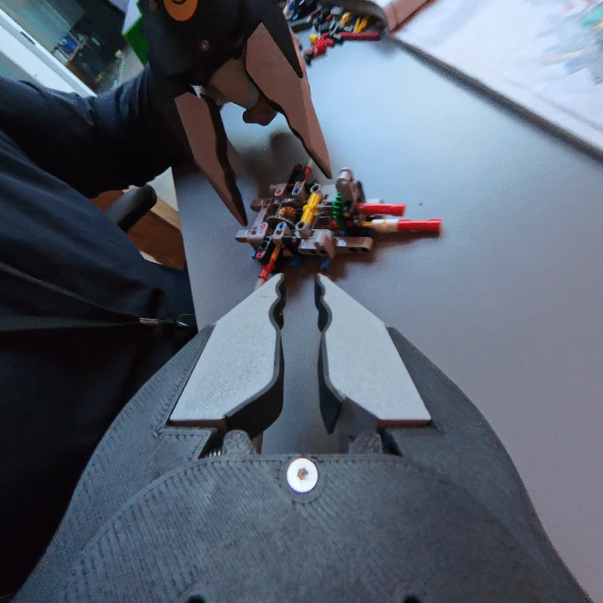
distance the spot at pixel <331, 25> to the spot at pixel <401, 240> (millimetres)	310
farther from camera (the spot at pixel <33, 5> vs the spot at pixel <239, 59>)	spot at pixel <33, 5>
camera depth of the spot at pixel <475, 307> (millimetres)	130
